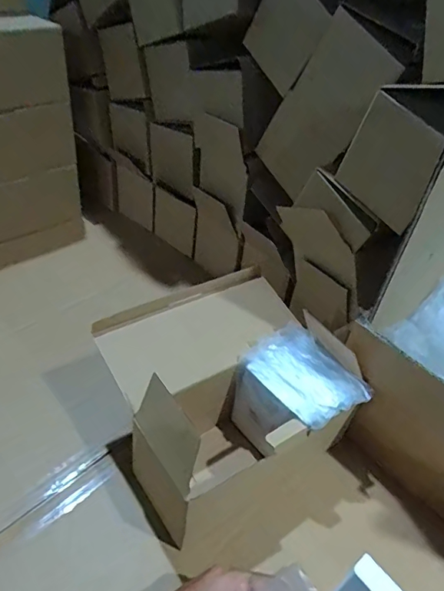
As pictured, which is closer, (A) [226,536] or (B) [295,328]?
(A) [226,536]

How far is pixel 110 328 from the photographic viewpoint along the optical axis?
42.3 cm

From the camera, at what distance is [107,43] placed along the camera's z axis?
2.007ft

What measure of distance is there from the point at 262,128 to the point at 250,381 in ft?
0.982

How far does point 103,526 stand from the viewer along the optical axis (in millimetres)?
399

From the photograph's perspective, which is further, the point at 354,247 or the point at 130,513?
the point at 354,247

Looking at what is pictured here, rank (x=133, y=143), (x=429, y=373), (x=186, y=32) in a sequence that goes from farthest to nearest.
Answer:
(x=133, y=143) > (x=186, y=32) > (x=429, y=373)

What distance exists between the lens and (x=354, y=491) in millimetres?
450

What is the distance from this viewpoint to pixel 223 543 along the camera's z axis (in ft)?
1.310

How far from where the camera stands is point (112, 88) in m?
0.686

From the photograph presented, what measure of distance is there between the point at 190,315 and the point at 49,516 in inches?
9.04

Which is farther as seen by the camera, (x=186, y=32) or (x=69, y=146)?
(x=69, y=146)

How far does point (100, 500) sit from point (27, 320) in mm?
402

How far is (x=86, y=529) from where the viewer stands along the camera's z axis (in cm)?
39.7

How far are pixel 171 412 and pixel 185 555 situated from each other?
14.2cm

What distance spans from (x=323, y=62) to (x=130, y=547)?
1.621ft

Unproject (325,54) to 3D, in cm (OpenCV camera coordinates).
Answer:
(10.2, -23.8, 43.9)

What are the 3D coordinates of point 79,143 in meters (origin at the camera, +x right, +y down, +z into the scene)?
(-0.220, -0.236, 0.685)

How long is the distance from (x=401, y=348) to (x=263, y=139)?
0.294 m

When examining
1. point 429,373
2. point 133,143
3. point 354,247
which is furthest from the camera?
point 133,143

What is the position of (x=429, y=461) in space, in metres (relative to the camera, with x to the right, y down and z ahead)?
(0.192, 0.153, 0.408)

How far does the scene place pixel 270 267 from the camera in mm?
584

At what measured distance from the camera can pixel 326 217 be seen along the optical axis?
46.9cm
